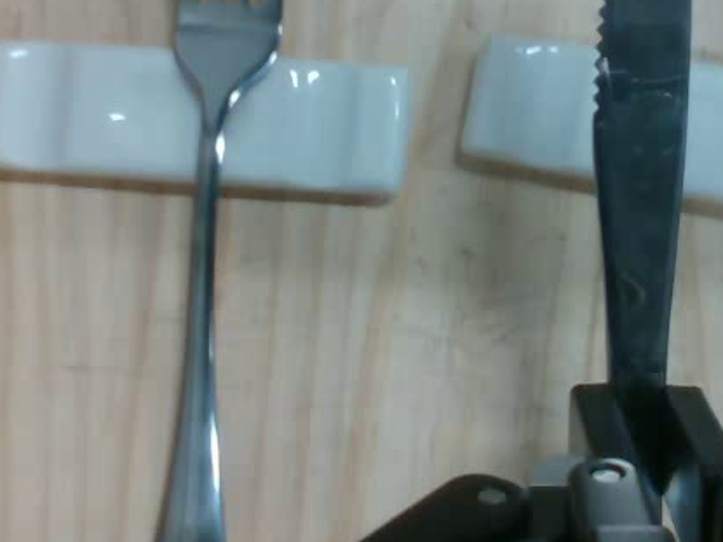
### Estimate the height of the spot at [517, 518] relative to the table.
14.4 cm.

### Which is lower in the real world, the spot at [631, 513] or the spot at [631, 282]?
The spot at [631, 282].

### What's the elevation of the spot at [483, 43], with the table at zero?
0.0 cm.

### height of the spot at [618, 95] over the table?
10.2 cm.

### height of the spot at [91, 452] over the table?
0.0 cm.

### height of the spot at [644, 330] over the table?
9.6 cm.

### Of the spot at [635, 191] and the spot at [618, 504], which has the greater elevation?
The spot at [618, 504].

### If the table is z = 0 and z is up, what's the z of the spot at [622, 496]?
14.2 cm.

